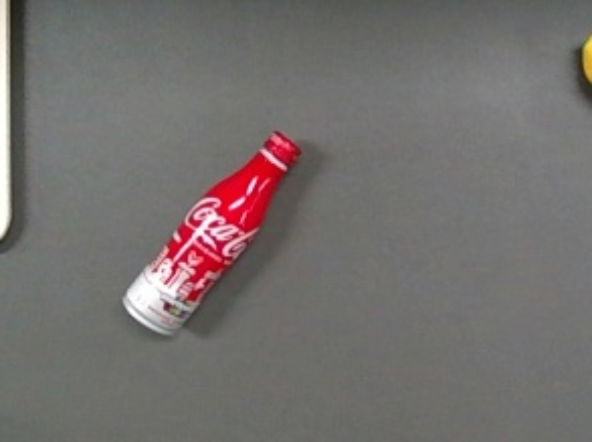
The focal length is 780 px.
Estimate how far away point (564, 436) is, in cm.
67.0
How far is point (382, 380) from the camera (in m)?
0.672
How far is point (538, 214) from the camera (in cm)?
65.8
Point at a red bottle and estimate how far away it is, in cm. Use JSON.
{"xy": [221, 223], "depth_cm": 61.9}
